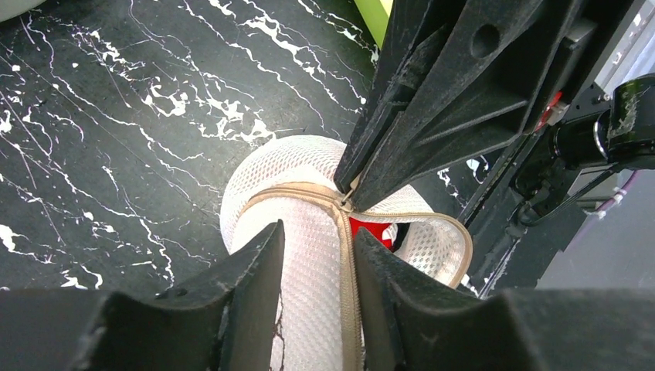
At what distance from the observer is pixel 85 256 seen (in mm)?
308

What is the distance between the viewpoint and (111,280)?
1.021ft

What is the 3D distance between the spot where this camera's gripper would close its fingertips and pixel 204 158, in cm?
22.8

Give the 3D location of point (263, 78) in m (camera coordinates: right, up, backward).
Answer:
(-0.062, 0.119, -0.359)

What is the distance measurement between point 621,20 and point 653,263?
21.00 inches

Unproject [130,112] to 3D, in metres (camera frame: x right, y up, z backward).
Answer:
(-0.189, 0.075, -0.327)

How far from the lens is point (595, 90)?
449mm

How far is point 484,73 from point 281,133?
255 millimetres

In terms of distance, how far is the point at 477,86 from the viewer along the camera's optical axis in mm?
129

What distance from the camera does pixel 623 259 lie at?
1.466 ft

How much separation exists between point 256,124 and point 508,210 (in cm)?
32.1

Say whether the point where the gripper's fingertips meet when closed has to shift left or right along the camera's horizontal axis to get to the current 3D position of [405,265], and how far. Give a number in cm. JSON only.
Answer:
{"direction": "right", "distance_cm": 2.6}

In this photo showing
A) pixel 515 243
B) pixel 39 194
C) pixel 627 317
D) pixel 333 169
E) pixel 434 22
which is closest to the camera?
pixel 627 317

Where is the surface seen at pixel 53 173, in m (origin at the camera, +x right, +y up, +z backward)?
(-0.250, 0.014, -0.308)

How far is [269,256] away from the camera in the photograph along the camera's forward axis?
11.0cm

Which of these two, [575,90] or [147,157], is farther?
[147,157]

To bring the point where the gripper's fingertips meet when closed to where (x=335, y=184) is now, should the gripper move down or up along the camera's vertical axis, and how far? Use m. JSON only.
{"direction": "up", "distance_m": 0.021}

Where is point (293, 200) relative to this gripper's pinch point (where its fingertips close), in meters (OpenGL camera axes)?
(-0.012, 0.013, -0.017)

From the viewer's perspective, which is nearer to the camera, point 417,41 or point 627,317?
point 627,317

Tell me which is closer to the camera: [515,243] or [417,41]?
[417,41]

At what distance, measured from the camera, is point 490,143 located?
0.146 metres

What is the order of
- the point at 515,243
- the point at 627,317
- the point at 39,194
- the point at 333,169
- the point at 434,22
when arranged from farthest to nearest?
the point at 515,243, the point at 39,194, the point at 333,169, the point at 434,22, the point at 627,317

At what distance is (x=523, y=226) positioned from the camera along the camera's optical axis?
0.413 metres

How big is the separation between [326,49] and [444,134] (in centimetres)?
28.4

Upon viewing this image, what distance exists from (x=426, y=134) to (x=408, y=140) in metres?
0.012

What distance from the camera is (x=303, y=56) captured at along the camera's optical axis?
14.58 inches

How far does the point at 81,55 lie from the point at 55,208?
5.89 inches
